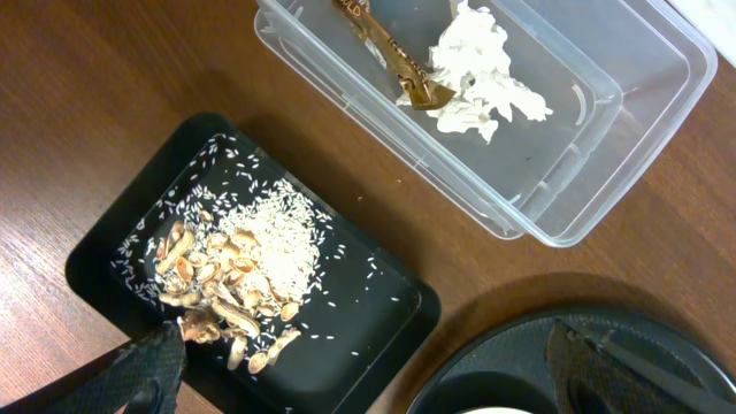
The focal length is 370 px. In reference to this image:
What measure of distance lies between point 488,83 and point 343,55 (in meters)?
0.136

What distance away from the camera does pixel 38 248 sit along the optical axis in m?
0.339

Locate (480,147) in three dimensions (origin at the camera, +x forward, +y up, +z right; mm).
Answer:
(351, 58, 104)

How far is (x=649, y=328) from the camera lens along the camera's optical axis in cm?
34.9

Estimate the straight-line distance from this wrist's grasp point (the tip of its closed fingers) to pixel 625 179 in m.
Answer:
0.239

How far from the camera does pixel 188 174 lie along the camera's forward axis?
13.47 inches

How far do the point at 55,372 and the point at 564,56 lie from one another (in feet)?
1.824

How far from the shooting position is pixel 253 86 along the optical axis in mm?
350

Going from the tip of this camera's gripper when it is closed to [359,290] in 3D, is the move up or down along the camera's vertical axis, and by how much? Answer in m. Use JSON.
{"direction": "down", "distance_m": 0.042}

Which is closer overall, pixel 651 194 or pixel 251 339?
pixel 251 339

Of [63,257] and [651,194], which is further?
[651,194]

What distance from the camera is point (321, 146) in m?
0.351

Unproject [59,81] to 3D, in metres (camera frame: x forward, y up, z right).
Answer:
(0.344, 0.119, -0.289)

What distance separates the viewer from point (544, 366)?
351 millimetres

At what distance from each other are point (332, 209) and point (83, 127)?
0.808ft

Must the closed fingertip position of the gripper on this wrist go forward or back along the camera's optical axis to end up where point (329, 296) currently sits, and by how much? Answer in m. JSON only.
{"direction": "forward", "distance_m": 0.250}

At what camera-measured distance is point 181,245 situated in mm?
338

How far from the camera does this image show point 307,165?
35.0 centimetres

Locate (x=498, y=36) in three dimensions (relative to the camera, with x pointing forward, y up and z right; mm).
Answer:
(330, 153, 114)

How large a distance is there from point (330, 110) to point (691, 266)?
1.256 feet

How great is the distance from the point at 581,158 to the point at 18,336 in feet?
1.783

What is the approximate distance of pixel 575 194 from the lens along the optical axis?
302 mm

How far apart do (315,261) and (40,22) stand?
1.116 feet

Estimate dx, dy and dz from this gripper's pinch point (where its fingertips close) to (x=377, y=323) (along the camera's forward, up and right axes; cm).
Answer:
(25.1, -7.3, 0.8)
